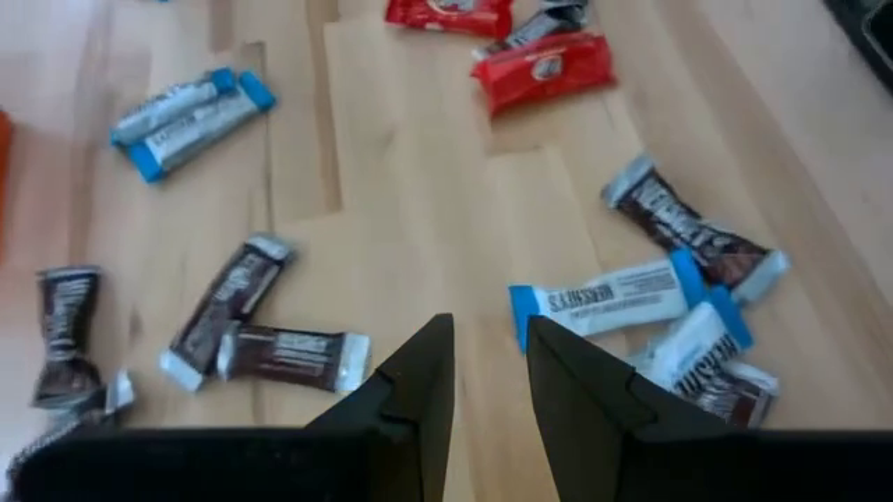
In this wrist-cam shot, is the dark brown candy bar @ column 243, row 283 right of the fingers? No
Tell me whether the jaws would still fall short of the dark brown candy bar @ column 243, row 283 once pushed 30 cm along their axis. No
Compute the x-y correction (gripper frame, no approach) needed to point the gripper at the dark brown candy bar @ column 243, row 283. Left: 12.4 cm, down: 4.3 cm
